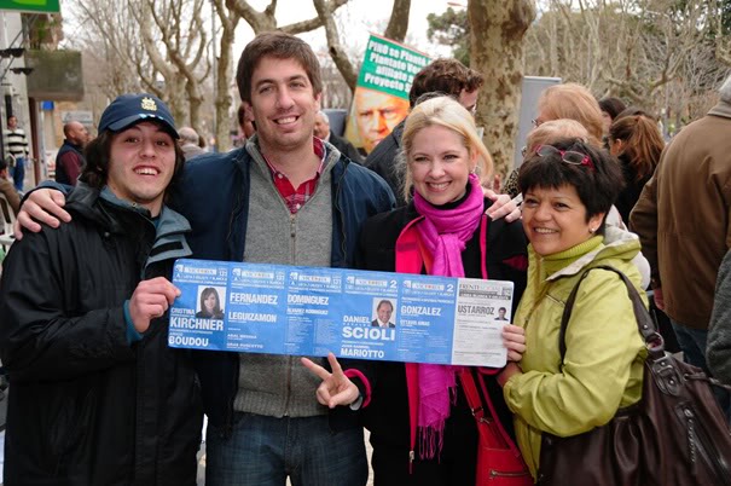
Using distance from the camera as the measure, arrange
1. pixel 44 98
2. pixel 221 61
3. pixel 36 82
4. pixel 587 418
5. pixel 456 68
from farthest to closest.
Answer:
pixel 44 98 → pixel 36 82 → pixel 221 61 → pixel 456 68 → pixel 587 418

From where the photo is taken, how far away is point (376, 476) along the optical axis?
2.67 m

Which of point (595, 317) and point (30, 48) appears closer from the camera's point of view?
point (595, 317)

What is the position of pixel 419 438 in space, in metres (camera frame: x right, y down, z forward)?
(0.20, 0.72, 2.53)

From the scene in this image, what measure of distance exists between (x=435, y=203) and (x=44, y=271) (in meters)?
1.35

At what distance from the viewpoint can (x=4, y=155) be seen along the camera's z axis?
18.5 metres

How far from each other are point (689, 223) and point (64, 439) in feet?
10.4

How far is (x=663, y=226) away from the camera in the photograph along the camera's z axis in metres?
3.92

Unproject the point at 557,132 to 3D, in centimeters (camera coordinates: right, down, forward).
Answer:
(93, -53, 330)

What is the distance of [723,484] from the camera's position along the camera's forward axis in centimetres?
212

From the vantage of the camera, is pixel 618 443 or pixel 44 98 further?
pixel 44 98

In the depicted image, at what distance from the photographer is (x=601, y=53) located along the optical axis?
25.9 m

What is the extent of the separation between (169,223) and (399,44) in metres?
9.03

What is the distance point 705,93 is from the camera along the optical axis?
23516 mm

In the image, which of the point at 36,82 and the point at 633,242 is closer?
the point at 633,242

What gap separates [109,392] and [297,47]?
1430 millimetres

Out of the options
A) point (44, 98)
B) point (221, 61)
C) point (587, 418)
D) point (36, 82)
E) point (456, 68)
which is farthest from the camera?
point (44, 98)

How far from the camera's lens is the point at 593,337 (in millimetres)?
2129

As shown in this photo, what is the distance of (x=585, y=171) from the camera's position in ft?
7.66

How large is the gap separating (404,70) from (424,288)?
892 centimetres

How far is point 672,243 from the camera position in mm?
3842

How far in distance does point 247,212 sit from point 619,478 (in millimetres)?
1575

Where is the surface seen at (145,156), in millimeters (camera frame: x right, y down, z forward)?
(-794, -312, 2475)
